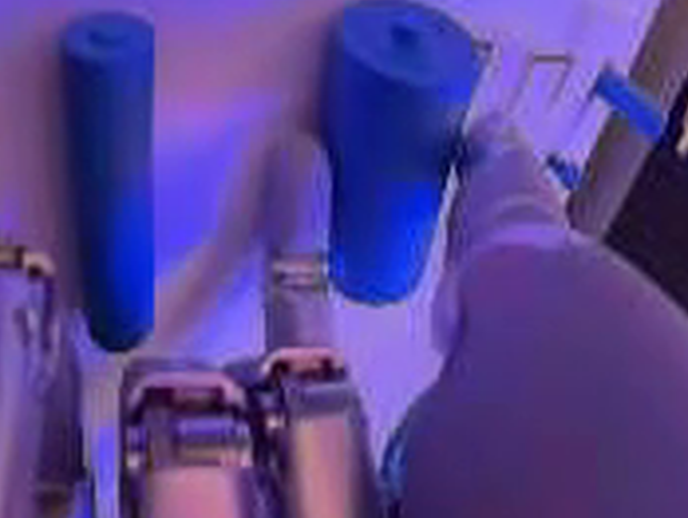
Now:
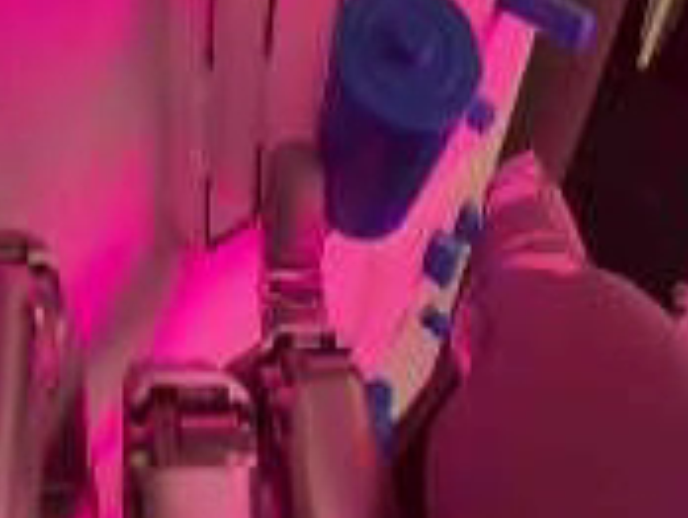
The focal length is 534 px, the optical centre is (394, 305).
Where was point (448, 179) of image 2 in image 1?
hidden
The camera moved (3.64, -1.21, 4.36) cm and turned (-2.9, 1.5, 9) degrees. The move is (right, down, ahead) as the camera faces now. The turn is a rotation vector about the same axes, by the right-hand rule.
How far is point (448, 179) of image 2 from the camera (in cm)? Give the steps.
Match in image 1: hidden, so can't triangulate
Depth by eye ≈ 27.8 cm
